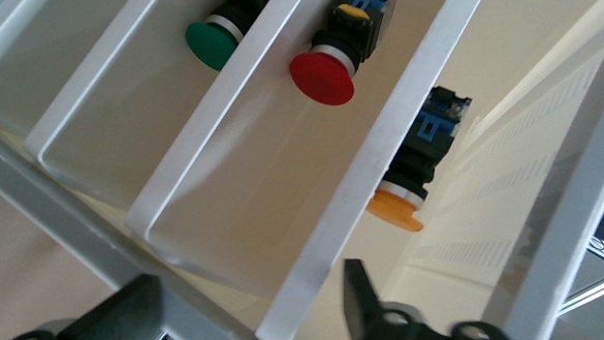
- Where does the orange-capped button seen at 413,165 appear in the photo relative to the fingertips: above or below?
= above
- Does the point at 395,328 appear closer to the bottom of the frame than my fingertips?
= yes
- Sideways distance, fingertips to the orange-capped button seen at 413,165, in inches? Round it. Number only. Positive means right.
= 3
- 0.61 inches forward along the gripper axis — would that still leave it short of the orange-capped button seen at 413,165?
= yes
